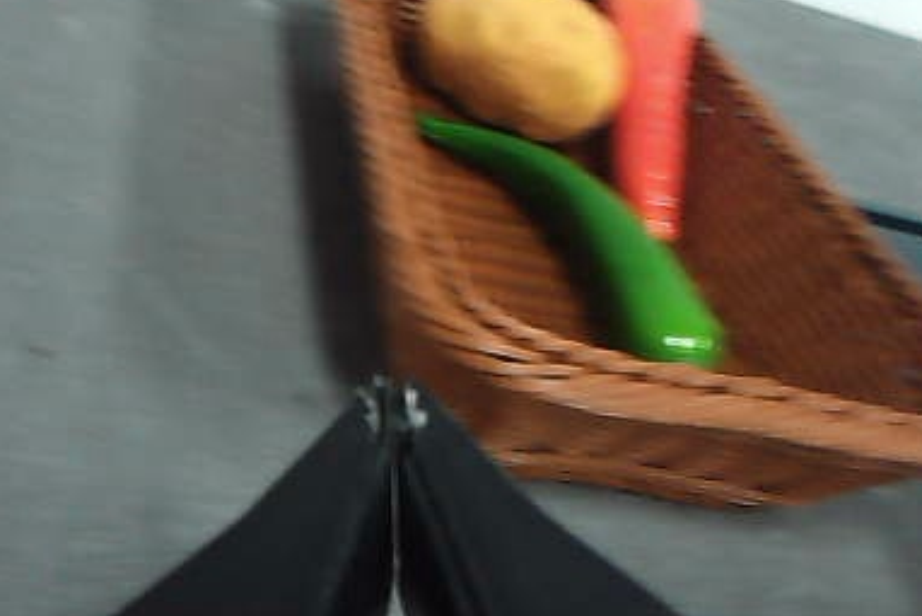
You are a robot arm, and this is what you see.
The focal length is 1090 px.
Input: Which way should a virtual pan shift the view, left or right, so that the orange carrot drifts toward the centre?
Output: right
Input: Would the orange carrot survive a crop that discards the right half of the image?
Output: no
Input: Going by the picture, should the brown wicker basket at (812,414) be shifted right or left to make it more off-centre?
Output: right
